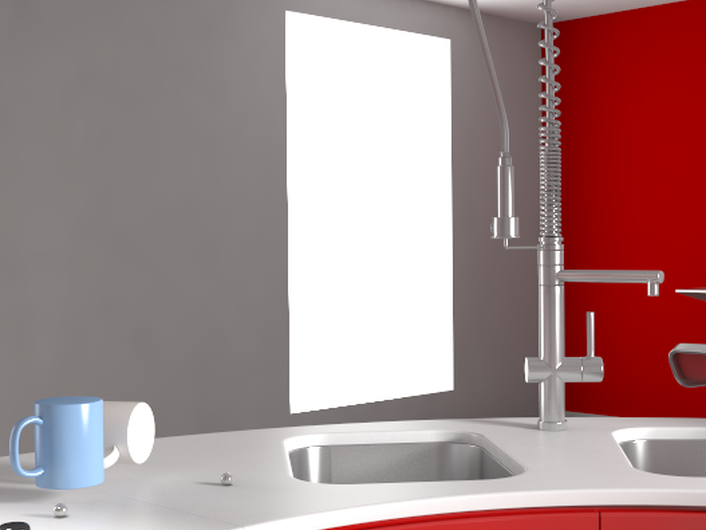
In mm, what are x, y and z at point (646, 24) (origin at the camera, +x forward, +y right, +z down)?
(7164, 1778, -1453)

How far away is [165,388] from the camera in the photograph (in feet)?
18.7

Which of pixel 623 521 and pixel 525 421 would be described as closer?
pixel 623 521

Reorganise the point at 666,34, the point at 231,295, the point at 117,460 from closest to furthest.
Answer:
the point at 117,460, the point at 231,295, the point at 666,34

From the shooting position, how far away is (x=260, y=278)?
609 centimetres

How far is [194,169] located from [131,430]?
14.3 feet

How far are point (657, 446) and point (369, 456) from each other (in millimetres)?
471

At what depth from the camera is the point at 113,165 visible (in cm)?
548

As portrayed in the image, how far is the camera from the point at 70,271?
5.33 m

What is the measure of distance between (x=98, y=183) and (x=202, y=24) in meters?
0.99

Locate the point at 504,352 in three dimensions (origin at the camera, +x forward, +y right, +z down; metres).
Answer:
(7.48, 0.96, 0.55)

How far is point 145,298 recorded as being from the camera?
5.60 metres

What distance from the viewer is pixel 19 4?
203 inches

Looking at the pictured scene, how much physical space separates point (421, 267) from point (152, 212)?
218cm

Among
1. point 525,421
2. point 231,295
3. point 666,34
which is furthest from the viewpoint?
point 666,34

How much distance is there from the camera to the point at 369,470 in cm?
192

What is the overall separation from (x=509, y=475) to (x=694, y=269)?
5590mm

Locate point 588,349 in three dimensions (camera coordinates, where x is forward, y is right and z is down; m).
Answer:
(1.92, 0.38, 0.14)

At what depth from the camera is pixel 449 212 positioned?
7.14m

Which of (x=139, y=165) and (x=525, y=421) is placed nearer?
(x=525, y=421)

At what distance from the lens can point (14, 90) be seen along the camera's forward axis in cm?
514

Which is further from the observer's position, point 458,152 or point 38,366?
point 458,152

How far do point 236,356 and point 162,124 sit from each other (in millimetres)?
1211
